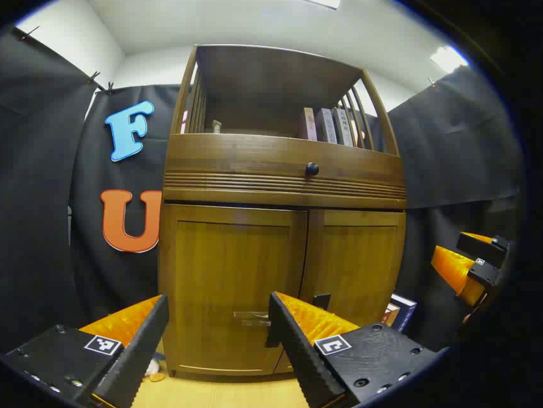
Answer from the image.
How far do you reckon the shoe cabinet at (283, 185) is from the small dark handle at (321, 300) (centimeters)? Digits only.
25.9

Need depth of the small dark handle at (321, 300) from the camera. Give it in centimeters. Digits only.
34.8

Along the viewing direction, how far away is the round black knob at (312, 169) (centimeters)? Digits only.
35.7

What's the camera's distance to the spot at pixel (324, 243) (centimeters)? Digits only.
36.5

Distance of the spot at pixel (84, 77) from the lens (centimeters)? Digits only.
46.0

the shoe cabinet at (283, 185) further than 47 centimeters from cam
no

